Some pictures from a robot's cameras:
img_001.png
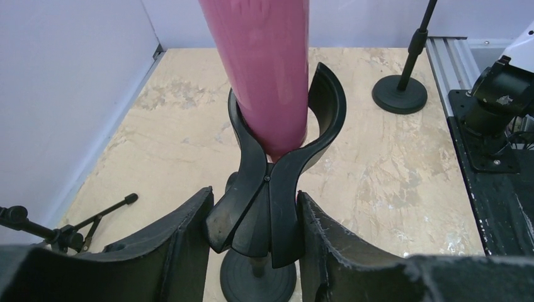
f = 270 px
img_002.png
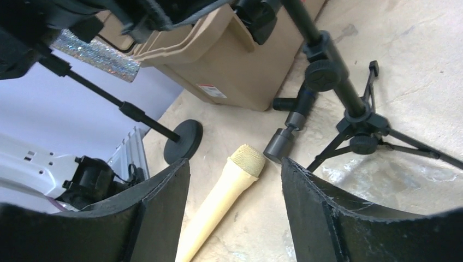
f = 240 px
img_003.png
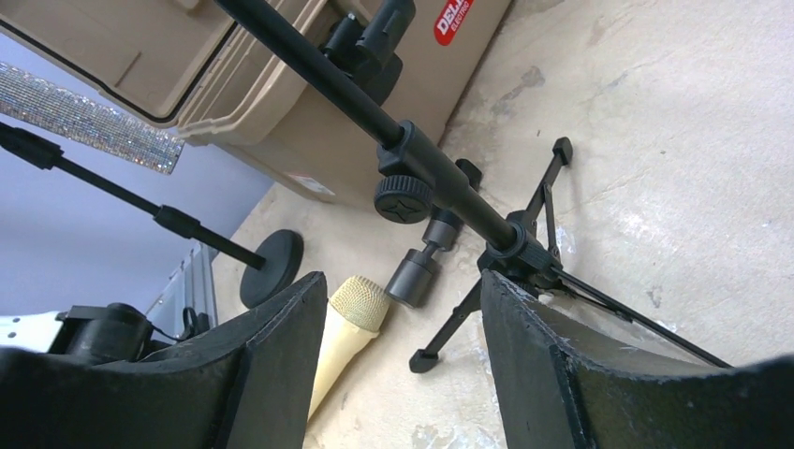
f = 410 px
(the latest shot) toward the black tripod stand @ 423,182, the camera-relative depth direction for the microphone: closer
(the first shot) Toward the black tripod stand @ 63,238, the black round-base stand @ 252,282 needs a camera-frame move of 0.29 meters to the left, 0.05 meters up and 0.02 meters forward.
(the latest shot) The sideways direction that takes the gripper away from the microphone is right.
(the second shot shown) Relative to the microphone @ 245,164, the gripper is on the left.
